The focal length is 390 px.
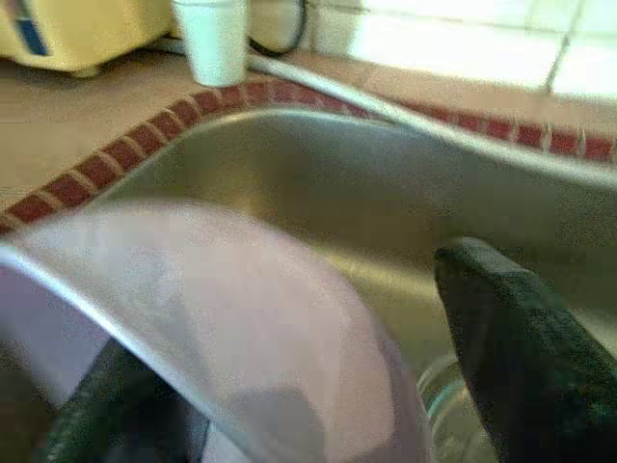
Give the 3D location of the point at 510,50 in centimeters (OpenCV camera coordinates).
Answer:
(15.0, -13.0, 28.2)

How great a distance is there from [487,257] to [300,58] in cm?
28.5

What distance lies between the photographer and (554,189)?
0.228 meters

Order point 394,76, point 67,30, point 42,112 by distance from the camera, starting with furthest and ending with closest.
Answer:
point 394,76
point 42,112
point 67,30

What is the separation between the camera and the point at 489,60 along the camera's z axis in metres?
0.291

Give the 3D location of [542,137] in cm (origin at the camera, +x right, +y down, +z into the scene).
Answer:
(14.5, -5.5, 23.5)

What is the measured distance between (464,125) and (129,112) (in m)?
0.221

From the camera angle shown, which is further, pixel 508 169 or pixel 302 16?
pixel 302 16

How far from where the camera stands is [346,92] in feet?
0.881

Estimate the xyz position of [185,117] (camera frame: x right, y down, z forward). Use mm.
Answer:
(-79, -71, 250)

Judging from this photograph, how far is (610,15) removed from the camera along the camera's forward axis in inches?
9.93

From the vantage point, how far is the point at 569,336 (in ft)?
0.191

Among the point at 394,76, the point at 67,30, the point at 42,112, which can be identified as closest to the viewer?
the point at 67,30

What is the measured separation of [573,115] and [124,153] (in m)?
0.287

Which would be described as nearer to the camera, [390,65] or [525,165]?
[525,165]

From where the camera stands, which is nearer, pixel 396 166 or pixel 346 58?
pixel 396 166

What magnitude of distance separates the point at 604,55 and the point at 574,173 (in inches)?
4.36

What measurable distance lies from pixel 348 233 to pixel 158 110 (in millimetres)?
164

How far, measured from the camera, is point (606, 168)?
0.715 feet

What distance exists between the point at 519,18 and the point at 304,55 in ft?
0.532

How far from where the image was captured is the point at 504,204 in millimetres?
246

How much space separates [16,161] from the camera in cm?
21.6

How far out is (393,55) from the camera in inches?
12.34
